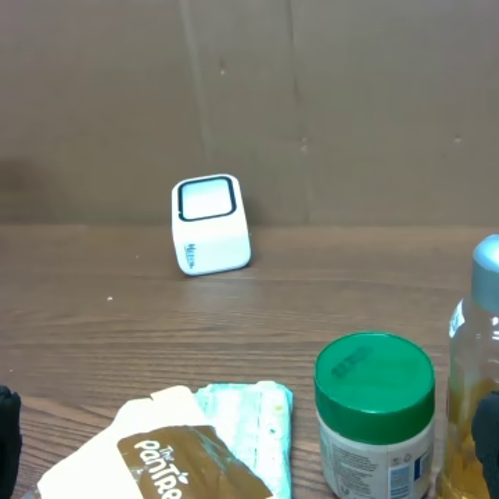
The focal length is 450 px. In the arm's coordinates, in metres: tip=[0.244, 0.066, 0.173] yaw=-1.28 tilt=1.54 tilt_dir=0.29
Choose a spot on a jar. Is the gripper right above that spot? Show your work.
Jar: pixel (374, 415)
Where the gripper would land: below the picture
Gap right in the picture ~ 0.043 m
Gap up in the picture ~ 0.092 m
Picture right, in the arm's axes = (cos(yaw), sin(yaw)) = (cos(-1.28), sin(-1.28)) = (0.287, -0.958)
Picture up, in the arm's axes = (-sin(yaw), cos(yaw)) = (0.958, 0.287)
Move = gap right * picture right + gap up * picture up = 0.043 * (0.287, -0.958) + 0.092 * (0.958, 0.287) = (0.100, -0.015) m
Target = tip + move = (0.244, 0.066) + (0.100, -0.015) = (0.344, 0.051) m
Distance to move = sqrt(0.100**2 + (-0.015)**2) = 0.101 m
Lined up (within 0.02 m)? 0.101 >= 0.02, so no
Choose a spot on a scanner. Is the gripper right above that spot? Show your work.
Scanner: pixel (207, 225)
Where the gripper would land: below the picture
Gap right in the picture ~ -0.081 m
Gap up in the picture ~ 0.422 m
Picture right, in the arm's axes = (cos(yaw), sin(yaw)) = (cos(-1.28), sin(-1.28)) = (0.287, -0.958)
Picture up, in the arm's axes = (-sin(yaw), cos(yaw)) = (0.958, 0.287)
Move = gap right * picture right + gap up * picture up = -0.081 * (0.287, -0.958) + 0.422 * (0.958, 0.287) = (0.381, 0.199) m
Target = tip + move = (0.244, 0.066) + (0.381, 0.199) = (0.625, 0.265) m
Distance to move = sqrt(0.381**2 + 0.199**2) = 0.430 m
Lined up (within 0.02 m)? 0.430 >= 0.02, so no
